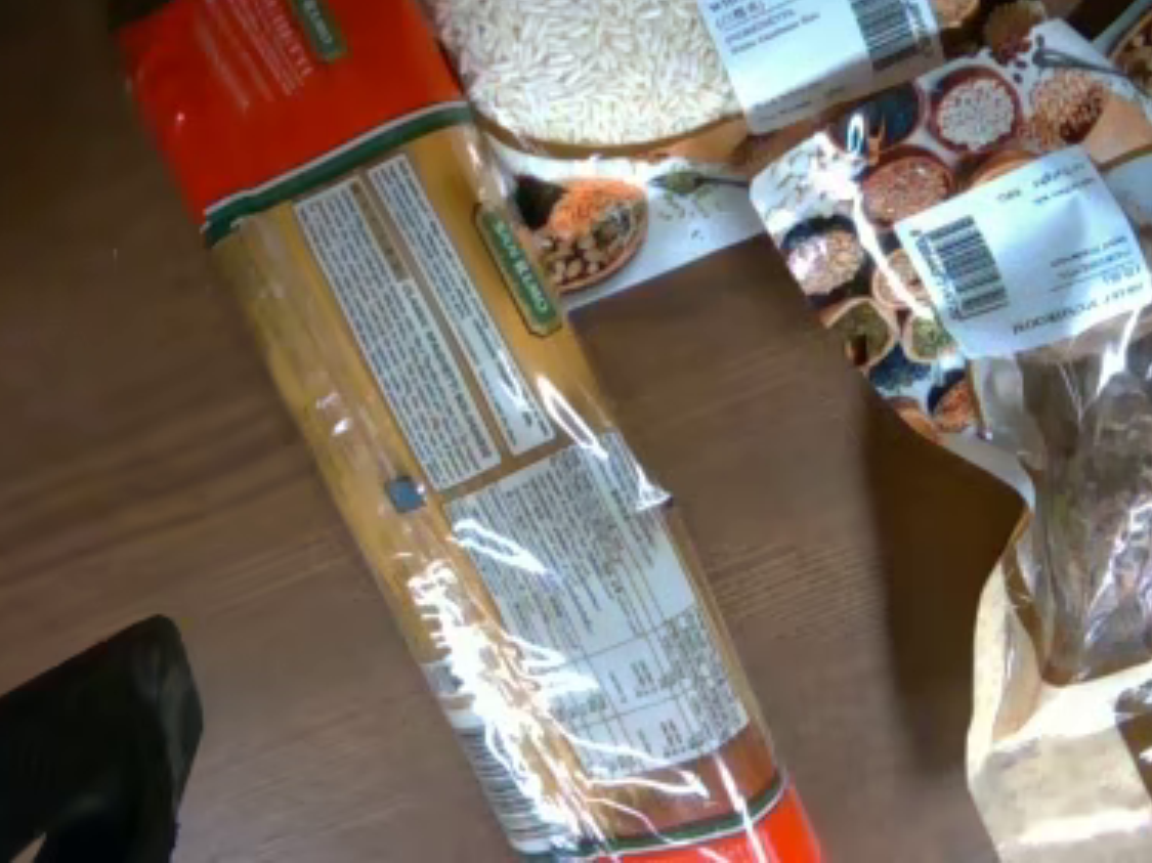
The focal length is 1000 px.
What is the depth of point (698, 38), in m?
0.237
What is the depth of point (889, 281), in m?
0.236
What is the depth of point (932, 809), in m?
0.288
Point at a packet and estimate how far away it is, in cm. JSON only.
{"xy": [508, 520], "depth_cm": 23.6}
